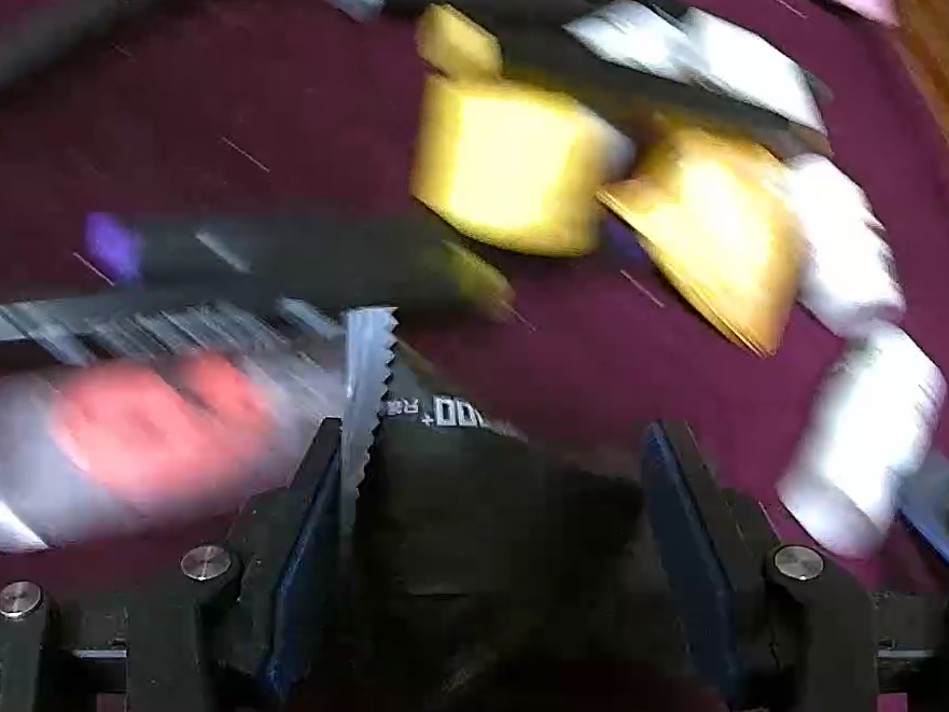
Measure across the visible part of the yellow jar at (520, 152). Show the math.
Actual size ≈ 4.1 cm
Edge pixels: (497, 247), (537, 86)
Size in the image = sqrt((537 - 497)^2 + (247 - 86)^2) = 166 px
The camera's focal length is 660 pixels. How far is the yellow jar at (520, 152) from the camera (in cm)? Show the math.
Distance from the camera = focal length * actual size / size in the image = 660 * 4.1 / 166 = 16.3 cm
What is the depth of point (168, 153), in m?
0.15
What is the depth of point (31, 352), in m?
0.11
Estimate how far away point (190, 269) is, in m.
0.13
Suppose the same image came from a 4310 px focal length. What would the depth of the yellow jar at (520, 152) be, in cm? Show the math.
Distance from the camera = focal length * actual size / size in the image = 4310 * 4.1 / 166 = 106.5 cm
